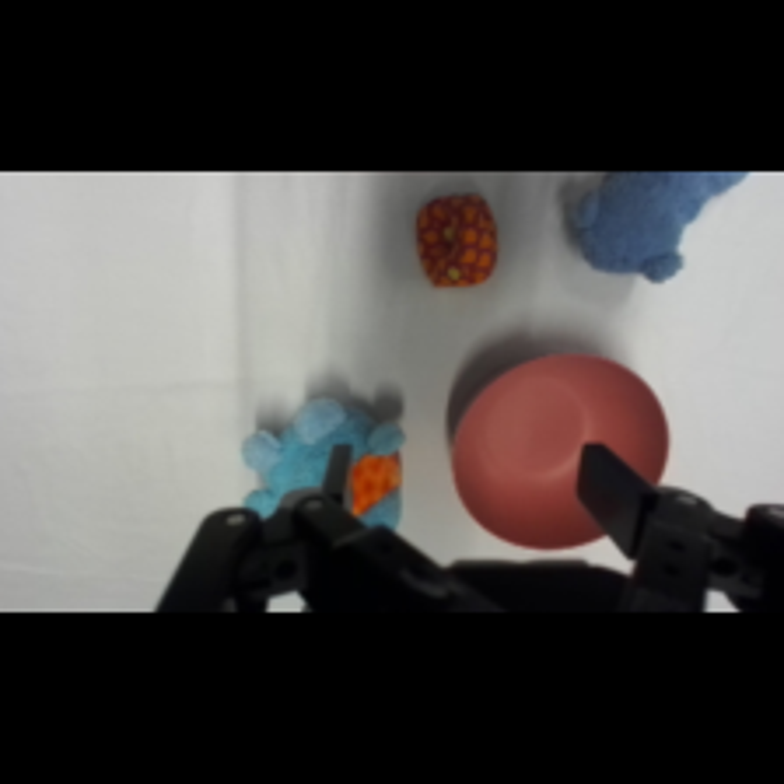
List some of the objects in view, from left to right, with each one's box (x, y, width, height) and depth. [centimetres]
- light blue plush toy: [242, 399, 164, 129]; 35.4 cm
- red bowl: [452, 357, 216, 193]; 41.2 cm
- light blue plush toy: [570, 172, 179, 112]; 29.3 cm

